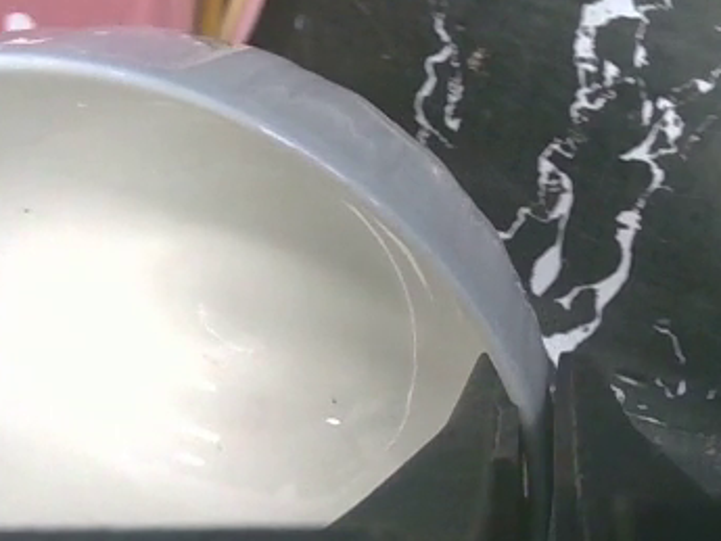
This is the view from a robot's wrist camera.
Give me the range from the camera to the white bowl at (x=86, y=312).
Its depth is about 17 centimetres.

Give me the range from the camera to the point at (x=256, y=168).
Its depth is about 15 centimetres.

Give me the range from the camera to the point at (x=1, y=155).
Its depth is about 15 centimetres.

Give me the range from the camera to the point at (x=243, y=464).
Its depth is about 17 centimetres.

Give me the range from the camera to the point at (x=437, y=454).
Its depth is about 10 centimetres.

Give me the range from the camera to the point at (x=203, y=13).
Its depth is about 21 centimetres.

